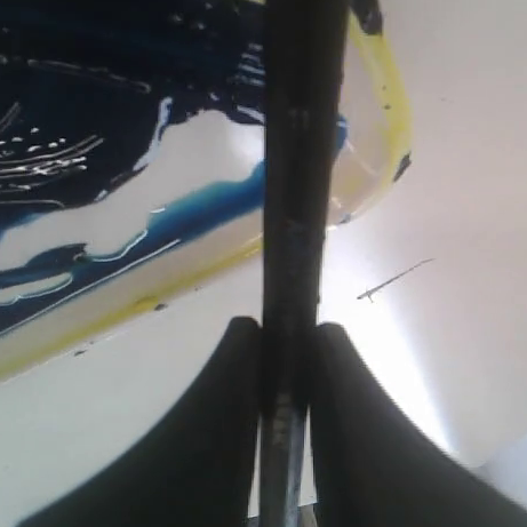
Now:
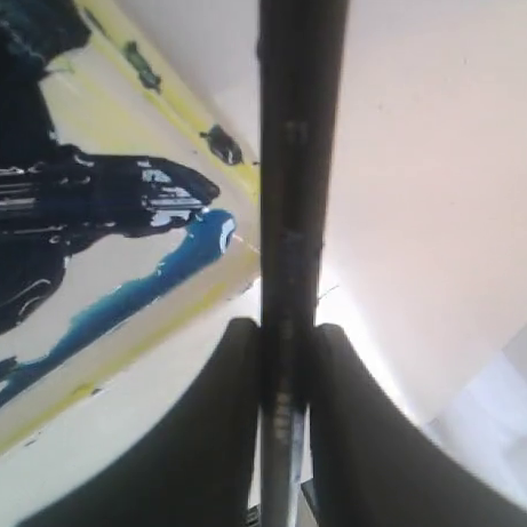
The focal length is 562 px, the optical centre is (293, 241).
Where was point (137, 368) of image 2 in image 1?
[204, 297]
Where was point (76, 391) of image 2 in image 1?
[138, 304]
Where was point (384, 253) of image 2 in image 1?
[493, 231]
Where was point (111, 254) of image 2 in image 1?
[210, 138]
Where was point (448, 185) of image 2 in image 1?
out of view
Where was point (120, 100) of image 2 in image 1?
out of view
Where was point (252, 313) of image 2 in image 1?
[335, 265]
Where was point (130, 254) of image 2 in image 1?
[229, 146]
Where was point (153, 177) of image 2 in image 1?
hidden
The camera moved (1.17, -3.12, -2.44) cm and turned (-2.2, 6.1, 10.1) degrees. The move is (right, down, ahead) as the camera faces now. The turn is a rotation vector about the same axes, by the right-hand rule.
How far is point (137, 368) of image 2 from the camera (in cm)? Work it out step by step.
Match in image 1: (204, 297)
Lens distortion: small
With the camera's turn undone = (204, 297) rotated by (2.2, -6.1, -10.1) degrees = (152, 297)
Parallax in y = 297 - 368 = -71 px
Pixels from centre = 297 - 241 = 56 px
Depth = (focal length * move down - pixels from centre * move ahead) / parallax = (562 * (-3.12) - 56 * (-2.44)) / (-71) = (-1753.44 - (-136.64)) / (-71) = -1616.8 / (-71) = 22.8 cm
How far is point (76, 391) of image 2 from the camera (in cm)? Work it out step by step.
Match in image 1: (138, 304)
Lens distortion: small
With the camera's turn undone = (138, 304) rotated by (2.2, -6.1, -10.1) degrees = (85, 316)
Parallax in y = 316 - 391 = -75 px
Pixels from centre = 316 - 241 = 75 px
Depth = (focal length * move down - pixels from centre * move ahead) / parallax = (562 * (-3.12) - 75 * (-2.44)) / (-75) = (-1753.44 - (-183)) / (-75) = -1570.44 / (-75) = 20.9 cm
